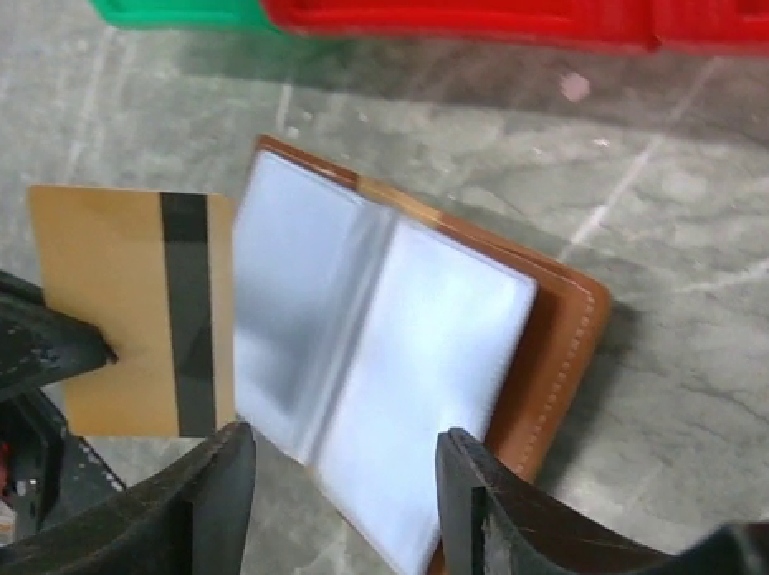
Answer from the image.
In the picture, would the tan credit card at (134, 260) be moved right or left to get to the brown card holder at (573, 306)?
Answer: right
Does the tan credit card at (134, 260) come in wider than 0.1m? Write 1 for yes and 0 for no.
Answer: 0
